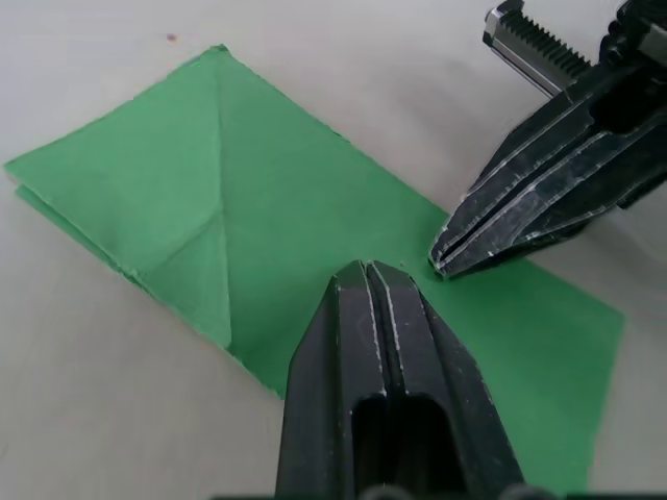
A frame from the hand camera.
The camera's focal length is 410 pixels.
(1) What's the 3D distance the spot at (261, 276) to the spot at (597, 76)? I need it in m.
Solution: Estimated: 0.10 meters.
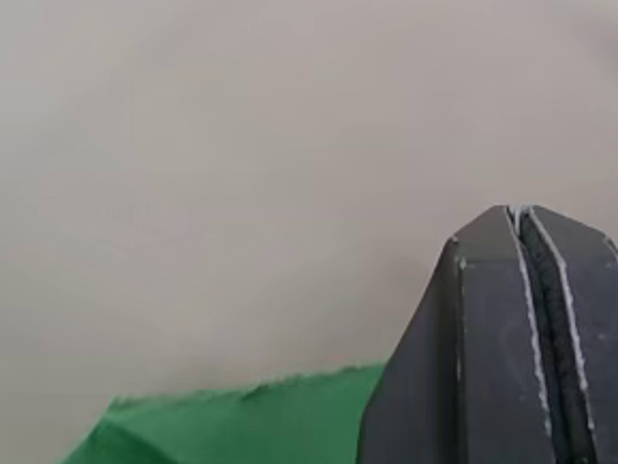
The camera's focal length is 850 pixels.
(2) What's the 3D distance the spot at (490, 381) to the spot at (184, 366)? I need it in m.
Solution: Estimated: 0.07 meters.
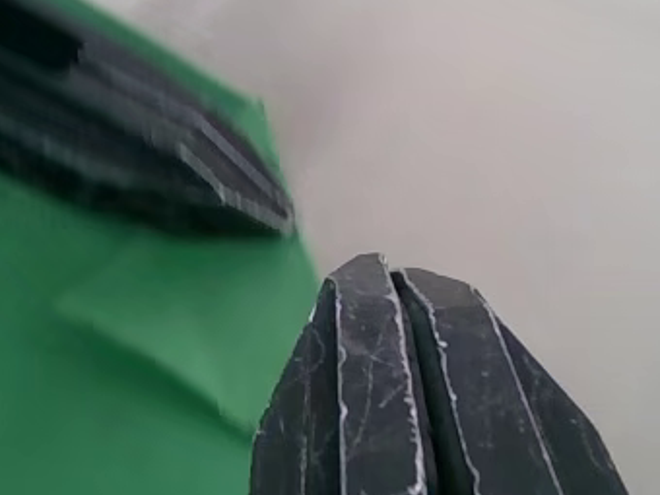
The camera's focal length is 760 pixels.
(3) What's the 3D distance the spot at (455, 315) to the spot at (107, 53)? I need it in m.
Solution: Estimated: 0.10 meters.
